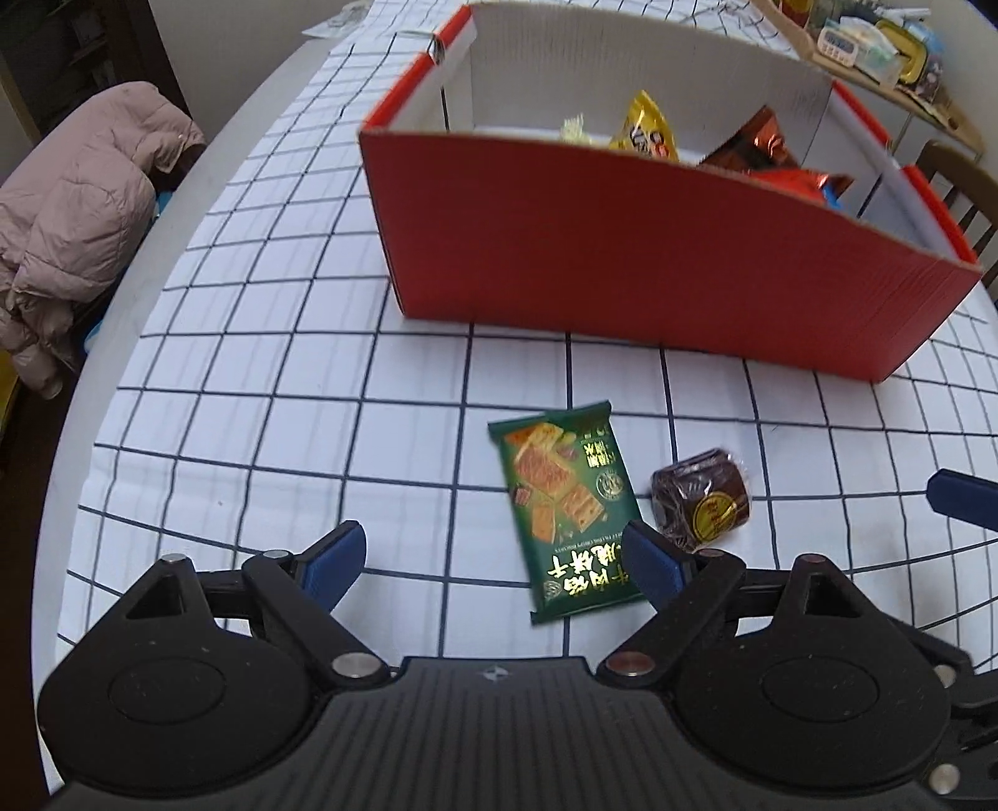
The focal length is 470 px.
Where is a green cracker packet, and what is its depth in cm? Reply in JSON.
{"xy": [562, 466], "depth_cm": 18.0}
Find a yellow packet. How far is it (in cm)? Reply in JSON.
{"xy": [646, 133], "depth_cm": 23.5}
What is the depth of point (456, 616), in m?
0.166
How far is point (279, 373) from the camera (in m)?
0.216
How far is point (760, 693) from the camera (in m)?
0.048
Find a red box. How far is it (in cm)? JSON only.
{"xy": [500, 226], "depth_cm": 16.4}
